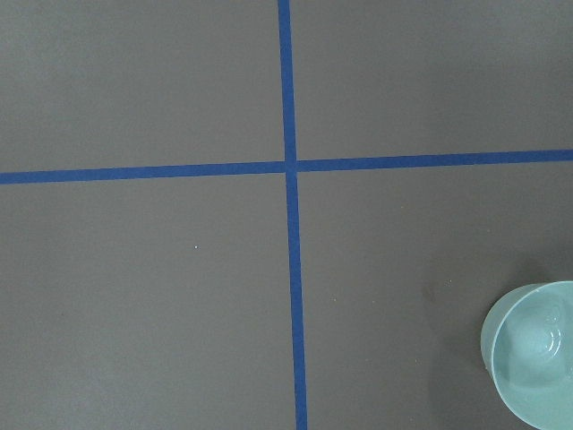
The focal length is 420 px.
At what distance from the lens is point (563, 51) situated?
0.362 metres

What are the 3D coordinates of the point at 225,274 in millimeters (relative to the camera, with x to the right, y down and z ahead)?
(-54, 51, 369)

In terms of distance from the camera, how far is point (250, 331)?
370 mm

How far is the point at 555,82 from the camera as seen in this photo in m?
0.362

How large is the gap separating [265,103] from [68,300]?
24.8cm

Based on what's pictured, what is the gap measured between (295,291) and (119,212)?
0.171 meters

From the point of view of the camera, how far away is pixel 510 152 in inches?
14.34

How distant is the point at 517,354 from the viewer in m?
0.363

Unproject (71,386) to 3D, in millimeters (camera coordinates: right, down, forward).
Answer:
(-194, 153, 373)

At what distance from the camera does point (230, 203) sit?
0.368 metres

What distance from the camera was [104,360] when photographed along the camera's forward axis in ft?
1.221

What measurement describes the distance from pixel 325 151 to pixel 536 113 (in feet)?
0.617

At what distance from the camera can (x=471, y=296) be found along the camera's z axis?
0.367 meters

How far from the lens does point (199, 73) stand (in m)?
0.366

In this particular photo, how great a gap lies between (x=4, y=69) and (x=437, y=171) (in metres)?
0.395

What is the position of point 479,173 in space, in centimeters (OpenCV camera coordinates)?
(17.0, -3.8, 36.5)

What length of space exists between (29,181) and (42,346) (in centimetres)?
14.8

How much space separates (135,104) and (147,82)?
0.022 metres
